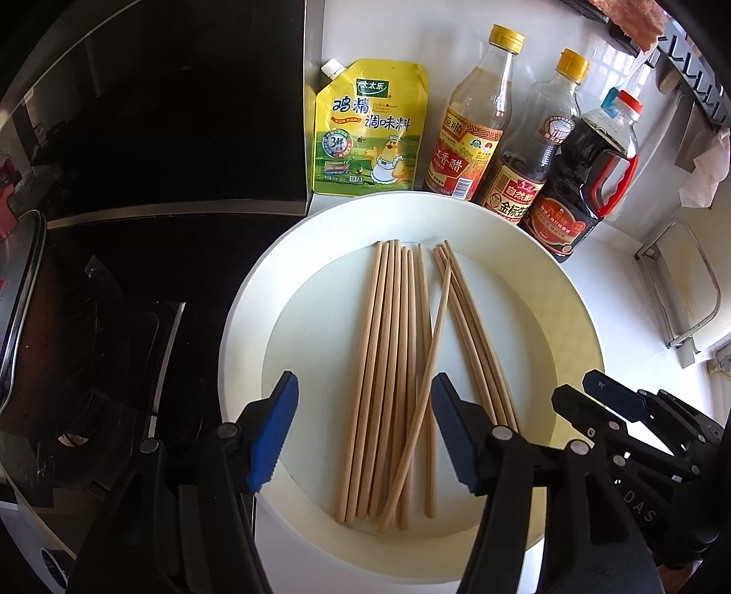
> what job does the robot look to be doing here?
Picking up or sorting chopsticks
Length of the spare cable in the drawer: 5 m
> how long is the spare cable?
5 m
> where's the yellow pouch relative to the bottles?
The yellow pouch is next to the bottles, on their left.
> The wide cream dish at x=570, y=320 and the spot at x=310, y=120: which is further from the camera?
The spot at x=310, y=120
> What's the distance to the spot at x=411, y=144 from the camera position?
11.2 inches
> The spot at x=387, y=526 or the yellow seasoning pouch at x=365, y=133, farther from camera?
The yellow seasoning pouch at x=365, y=133
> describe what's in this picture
A gripper with blue-tipped fingers reaches over a round cream basin of wooden chopsticks on a kitchen counter, with a yellow seasoning pouch and three sauce bottles behind it.
